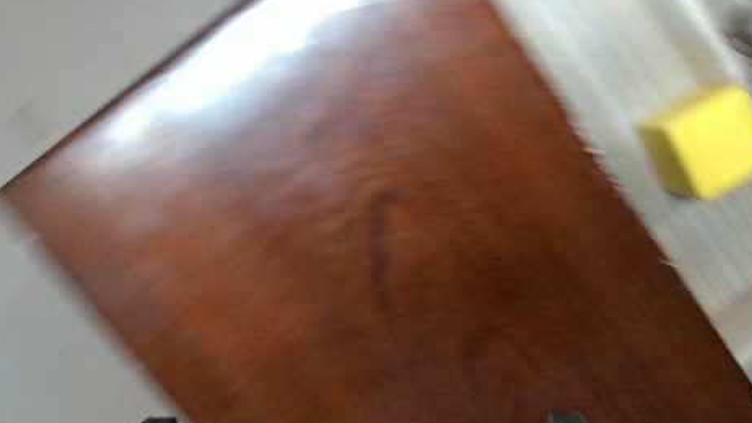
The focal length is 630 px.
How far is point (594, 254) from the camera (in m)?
0.32
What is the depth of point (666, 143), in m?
0.43
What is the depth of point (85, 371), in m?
0.55
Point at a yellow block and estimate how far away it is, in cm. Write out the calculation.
Position in the image: (707, 143)
Opposite edges: (687, 101), (731, 189)
Apparent span = sqrt((731 - 687)**2 + (189 - 101)**2) = 98 px
Physical span ~ 6.8 cm
Depth = focal length * physical span / apparent span = 630 * 6.8 / 98 = 43.7 cm
